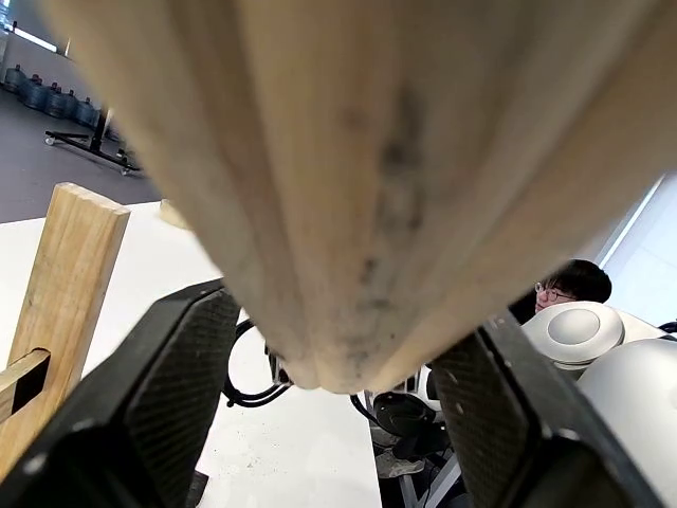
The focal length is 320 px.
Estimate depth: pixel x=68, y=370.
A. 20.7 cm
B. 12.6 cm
A. 20.7 cm
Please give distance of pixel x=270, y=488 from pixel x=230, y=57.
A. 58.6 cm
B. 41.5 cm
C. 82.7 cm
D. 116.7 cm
B. 41.5 cm
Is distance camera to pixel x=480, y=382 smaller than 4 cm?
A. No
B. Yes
A. No
